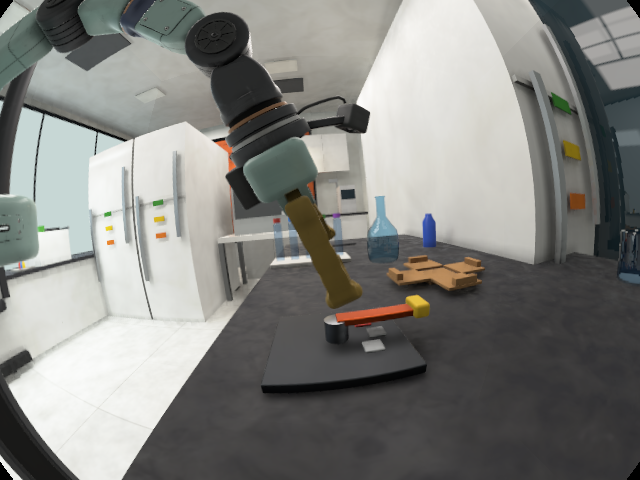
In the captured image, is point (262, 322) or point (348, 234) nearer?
point (262, 322)

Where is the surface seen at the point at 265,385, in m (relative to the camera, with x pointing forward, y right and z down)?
(0.183, -0.050, 0.134)

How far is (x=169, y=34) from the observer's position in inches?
4.08

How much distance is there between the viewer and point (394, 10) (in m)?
1.547

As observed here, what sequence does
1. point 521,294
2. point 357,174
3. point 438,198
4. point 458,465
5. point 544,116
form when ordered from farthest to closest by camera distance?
point 357,174 → point 438,198 → point 544,116 → point 521,294 → point 458,465

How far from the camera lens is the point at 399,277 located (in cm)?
44.1

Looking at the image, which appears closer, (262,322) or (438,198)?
(262,322)

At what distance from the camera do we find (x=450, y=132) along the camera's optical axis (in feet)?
2.461

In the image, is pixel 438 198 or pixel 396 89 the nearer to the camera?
pixel 438 198

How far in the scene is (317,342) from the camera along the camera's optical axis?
0.846ft

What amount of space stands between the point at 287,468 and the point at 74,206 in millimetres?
4443

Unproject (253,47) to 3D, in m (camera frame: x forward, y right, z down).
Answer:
(2.122, -0.818, -2.368)

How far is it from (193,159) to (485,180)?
2.351 m

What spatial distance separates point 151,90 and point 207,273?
290.3 centimetres

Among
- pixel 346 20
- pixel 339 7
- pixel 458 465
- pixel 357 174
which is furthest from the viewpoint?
pixel 357 174

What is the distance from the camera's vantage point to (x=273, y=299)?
17.79 inches

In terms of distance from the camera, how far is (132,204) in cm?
184.4

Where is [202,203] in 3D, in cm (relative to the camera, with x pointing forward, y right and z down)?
(222.3, -122.8, -38.1)

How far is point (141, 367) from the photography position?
1.154 m

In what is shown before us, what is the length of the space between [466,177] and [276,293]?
0.741 meters

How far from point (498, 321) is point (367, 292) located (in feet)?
0.834

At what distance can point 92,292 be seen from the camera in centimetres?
173.9

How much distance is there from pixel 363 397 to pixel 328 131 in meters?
4.940
